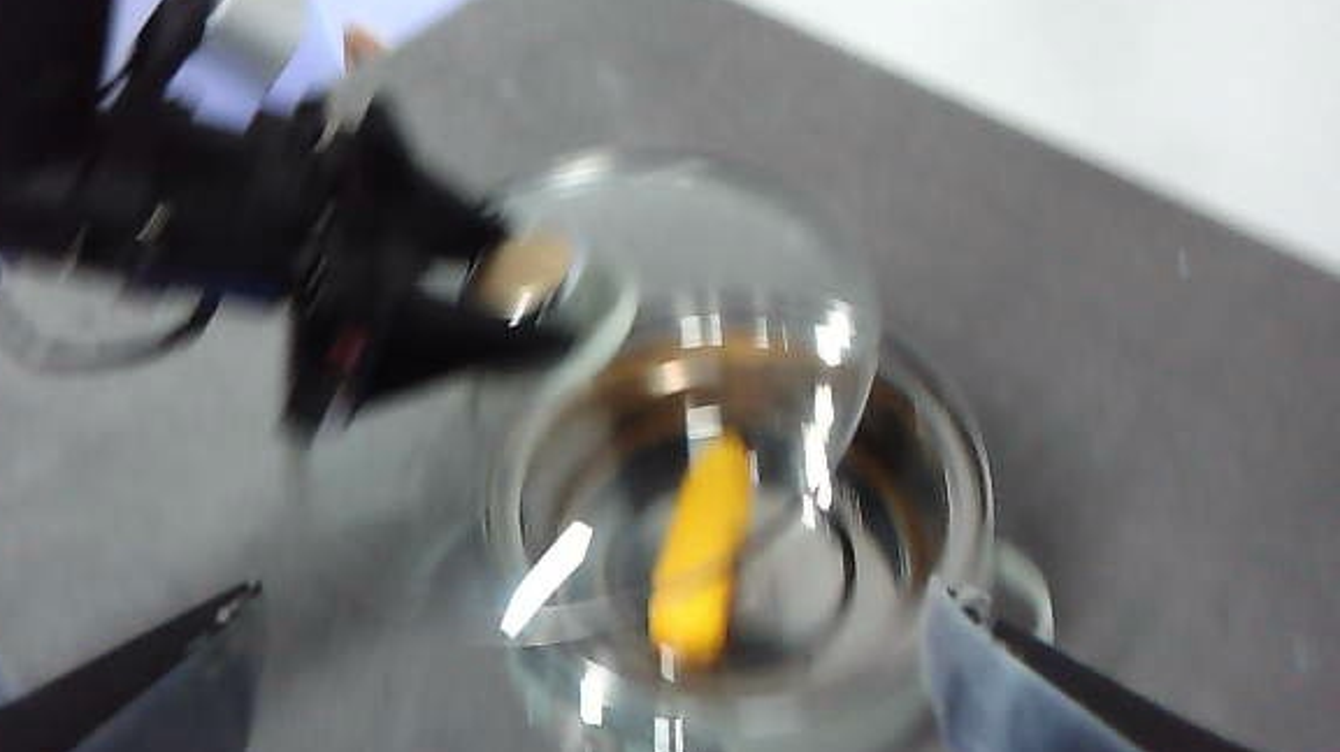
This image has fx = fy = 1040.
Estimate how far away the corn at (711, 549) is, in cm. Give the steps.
Physical span: about 3.9 cm
Endpoints: (664, 540), (739, 555)
Span in the image = sqrt((739 - 664)^2 + (555 - 540)^2) = 76 px
Depth = focal length * physical span / span in the image = 1040 * 3.9 / 76 = 53.4 cm
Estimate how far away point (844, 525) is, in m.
0.58
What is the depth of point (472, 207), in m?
0.43
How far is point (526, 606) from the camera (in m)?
0.47
